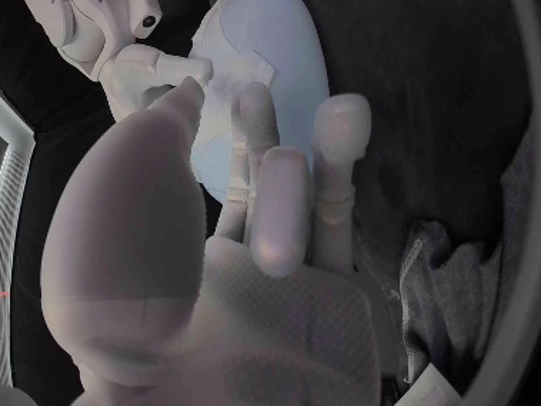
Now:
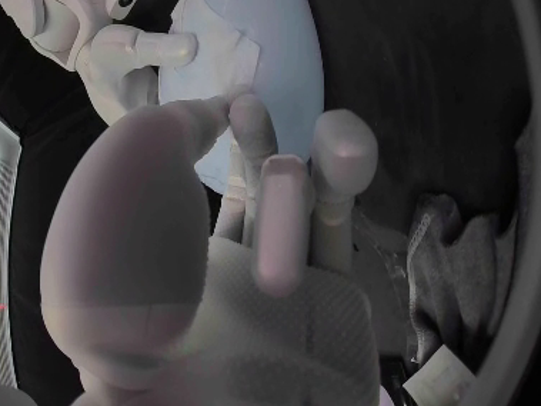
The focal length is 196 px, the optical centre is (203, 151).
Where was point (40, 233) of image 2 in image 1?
[48, 228]
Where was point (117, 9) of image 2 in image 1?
[141, 29]
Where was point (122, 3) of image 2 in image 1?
[145, 24]
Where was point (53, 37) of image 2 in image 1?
[80, 49]
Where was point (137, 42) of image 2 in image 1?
[158, 62]
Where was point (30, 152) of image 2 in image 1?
[44, 147]
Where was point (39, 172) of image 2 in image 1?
[51, 168]
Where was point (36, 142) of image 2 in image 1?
[50, 138]
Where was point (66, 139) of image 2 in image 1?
[80, 139]
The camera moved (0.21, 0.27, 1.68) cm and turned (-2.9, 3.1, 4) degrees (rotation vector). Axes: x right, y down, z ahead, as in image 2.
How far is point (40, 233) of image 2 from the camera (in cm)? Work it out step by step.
Match in image 1: (48, 228)
Lens distortion: too large to triangulate
Estimated depth ~ 87.1 cm
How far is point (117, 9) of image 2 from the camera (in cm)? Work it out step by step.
Match in image 1: (141, 29)
Lens distortion: too large to triangulate
Estimated depth ~ 18.3 cm
